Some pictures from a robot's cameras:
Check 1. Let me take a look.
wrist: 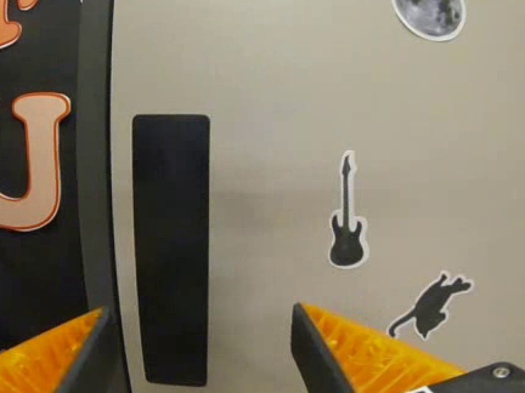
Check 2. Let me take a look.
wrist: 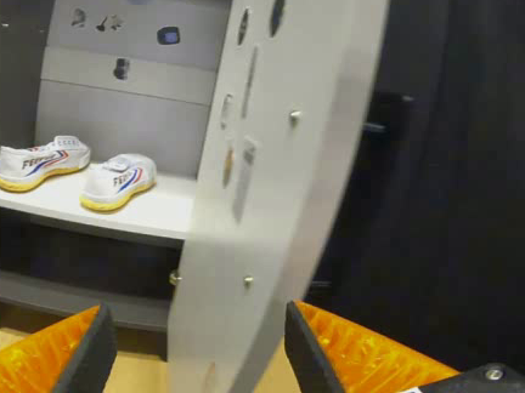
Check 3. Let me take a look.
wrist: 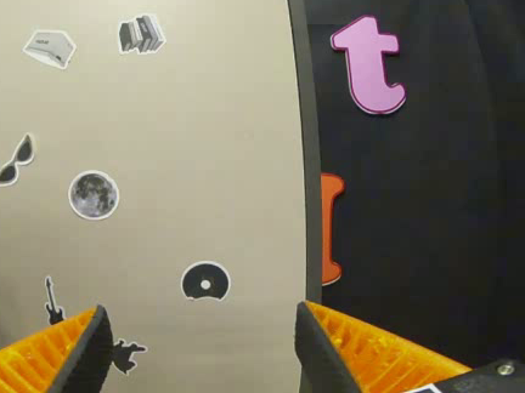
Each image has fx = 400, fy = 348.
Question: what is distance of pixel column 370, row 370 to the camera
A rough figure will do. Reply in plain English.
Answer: It's 4 inches away.

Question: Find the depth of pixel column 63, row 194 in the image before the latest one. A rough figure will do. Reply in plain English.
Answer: Maybe 21 inches.

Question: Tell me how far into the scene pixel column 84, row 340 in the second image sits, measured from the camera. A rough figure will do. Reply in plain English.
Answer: 4 inches or so.

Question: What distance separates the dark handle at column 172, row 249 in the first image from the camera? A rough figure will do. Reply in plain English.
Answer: Depth: 8 inches.

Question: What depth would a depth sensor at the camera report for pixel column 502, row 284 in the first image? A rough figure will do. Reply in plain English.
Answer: About 9 inches from the camera.

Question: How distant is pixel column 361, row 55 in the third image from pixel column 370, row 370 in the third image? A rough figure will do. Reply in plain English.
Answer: Somewhere around 37 inches.

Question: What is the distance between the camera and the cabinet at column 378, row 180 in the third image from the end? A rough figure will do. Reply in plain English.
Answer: Close to 8 inches.

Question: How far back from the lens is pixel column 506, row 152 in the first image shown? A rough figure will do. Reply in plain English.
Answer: It's 8 inches away.

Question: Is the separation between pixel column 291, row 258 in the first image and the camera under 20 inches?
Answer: Yes.

